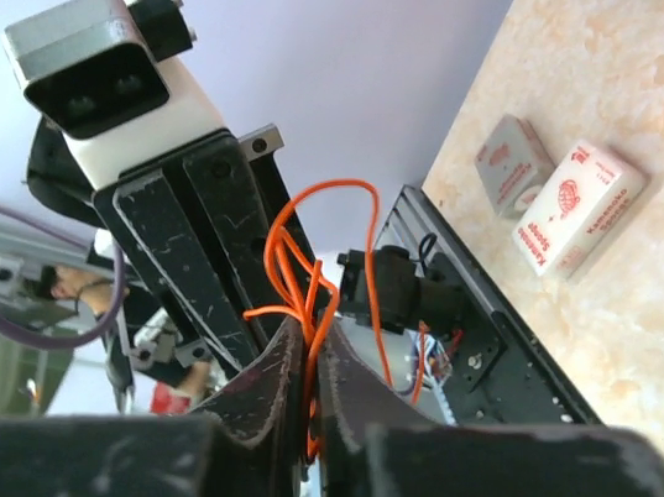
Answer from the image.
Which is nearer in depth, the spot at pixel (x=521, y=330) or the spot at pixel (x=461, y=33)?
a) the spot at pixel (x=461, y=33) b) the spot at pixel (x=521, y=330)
b

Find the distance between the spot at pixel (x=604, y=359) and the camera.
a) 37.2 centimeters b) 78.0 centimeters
a

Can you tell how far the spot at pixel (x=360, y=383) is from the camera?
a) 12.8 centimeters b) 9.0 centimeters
b

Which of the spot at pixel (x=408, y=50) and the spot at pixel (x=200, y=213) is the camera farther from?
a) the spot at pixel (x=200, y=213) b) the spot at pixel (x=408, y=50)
b

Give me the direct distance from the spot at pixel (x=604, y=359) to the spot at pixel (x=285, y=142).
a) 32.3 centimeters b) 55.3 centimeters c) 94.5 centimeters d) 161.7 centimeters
b

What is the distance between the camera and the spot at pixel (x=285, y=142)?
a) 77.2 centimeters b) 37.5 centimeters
a

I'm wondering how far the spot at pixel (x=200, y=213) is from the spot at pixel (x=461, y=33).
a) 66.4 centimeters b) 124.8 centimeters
a

